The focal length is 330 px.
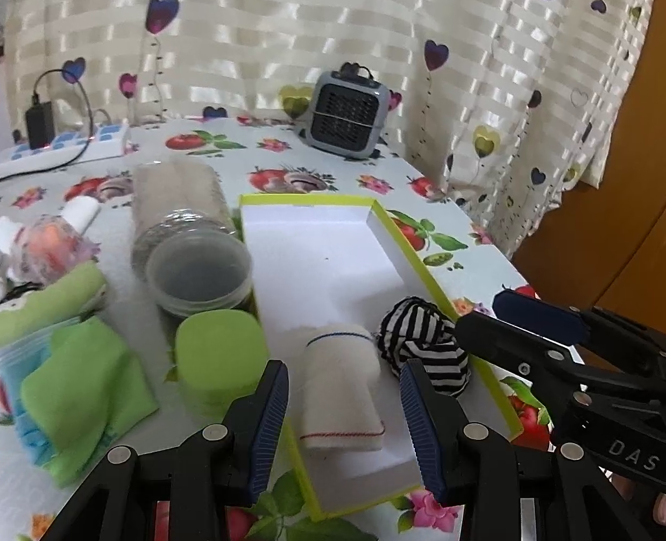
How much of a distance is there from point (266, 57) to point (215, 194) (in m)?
0.37

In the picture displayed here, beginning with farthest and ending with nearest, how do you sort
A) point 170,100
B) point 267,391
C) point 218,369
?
1. point 170,100
2. point 218,369
3. point 267,391

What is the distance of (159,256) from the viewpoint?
19.1 centimetres

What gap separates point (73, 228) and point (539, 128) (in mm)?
992

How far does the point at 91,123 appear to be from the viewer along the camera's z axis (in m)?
0.37

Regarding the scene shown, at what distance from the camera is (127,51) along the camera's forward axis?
376 mm

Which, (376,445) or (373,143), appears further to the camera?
(373,143)

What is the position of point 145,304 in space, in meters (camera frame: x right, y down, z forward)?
(-0.147, 0.025, 0.230)

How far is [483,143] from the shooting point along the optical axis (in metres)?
0.66

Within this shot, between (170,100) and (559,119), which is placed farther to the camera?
(559,119)

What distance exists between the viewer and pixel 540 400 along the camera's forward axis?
10.0 centimetres

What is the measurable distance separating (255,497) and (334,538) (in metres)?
0.12

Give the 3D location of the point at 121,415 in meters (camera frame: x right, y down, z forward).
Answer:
(-0.128, 0.086, 0.156)

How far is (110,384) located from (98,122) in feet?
1.71

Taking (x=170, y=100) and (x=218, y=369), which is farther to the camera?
(x=170, y=100)

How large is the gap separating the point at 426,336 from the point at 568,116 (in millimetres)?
805

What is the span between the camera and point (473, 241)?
41.0 centimetres

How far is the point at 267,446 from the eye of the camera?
0.08m

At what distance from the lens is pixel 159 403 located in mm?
180

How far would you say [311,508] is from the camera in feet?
0.45

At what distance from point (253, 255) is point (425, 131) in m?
0.51

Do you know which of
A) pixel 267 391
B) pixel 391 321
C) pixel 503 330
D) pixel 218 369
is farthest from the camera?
pixel 391 321

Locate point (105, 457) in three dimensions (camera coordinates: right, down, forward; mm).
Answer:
(-59, 47, 60)
